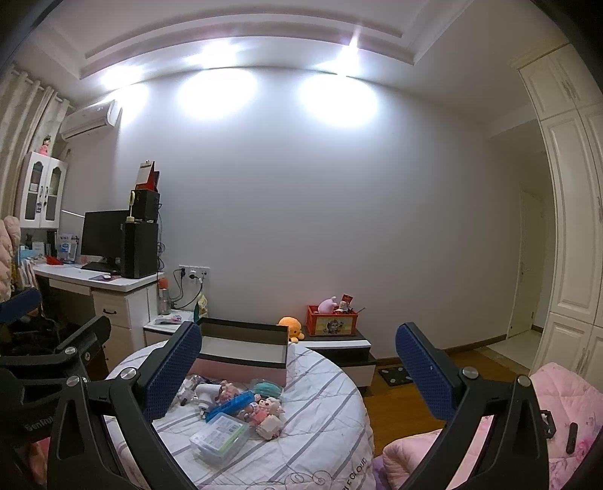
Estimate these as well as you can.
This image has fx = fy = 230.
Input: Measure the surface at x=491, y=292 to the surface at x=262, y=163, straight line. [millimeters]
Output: about 2706 millimeters
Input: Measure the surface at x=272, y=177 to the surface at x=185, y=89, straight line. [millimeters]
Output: about 1230 millimeters
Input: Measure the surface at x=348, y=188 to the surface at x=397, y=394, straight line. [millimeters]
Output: about 1578 millimeters
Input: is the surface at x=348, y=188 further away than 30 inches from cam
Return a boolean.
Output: true
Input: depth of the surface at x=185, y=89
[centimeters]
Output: about 149.0 centimeters
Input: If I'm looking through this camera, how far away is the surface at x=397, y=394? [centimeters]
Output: about 133.3 centimeters
